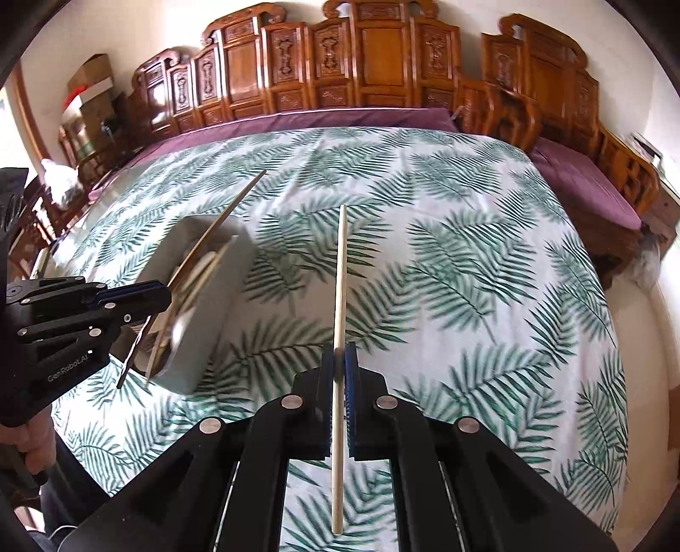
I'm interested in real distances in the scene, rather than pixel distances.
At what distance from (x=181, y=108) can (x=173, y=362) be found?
5.514 ft

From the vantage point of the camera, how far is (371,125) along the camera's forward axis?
31.88 inches

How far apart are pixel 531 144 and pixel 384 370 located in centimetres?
74.3

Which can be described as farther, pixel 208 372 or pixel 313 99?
pixel 313 99

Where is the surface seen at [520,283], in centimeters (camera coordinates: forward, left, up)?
(25.5, -21.5, 0.4)

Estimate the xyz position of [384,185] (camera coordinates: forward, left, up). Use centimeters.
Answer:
(38.1, -7.1, 15.7)

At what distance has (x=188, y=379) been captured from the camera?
0.683ft

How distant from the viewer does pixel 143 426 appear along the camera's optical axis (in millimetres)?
193

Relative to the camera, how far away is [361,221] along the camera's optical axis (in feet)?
1.099

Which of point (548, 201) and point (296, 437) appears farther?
point (548, 201)

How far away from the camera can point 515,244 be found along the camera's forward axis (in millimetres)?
290

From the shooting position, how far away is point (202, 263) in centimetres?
30.2

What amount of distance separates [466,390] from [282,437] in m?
0.194

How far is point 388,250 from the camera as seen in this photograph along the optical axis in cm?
30.1

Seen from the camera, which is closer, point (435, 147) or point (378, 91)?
point (435, 147)

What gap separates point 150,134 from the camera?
4.029 ft

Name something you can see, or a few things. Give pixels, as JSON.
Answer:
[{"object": "pale chopstick", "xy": [340, 297]}]

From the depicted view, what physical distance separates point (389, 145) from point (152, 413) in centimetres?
59.0
